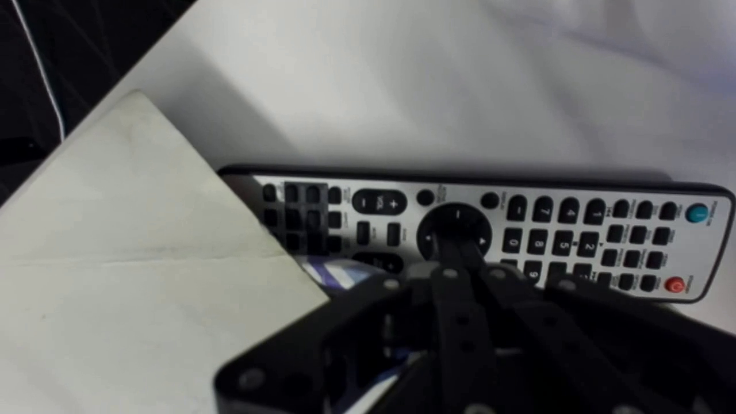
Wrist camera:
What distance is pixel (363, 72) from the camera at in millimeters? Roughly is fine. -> 175 millimeters
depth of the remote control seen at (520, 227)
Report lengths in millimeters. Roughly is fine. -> 175 millimeters
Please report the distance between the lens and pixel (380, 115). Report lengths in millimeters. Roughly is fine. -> 180 millimeters
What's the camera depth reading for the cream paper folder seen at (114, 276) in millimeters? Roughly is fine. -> 165 millimeters
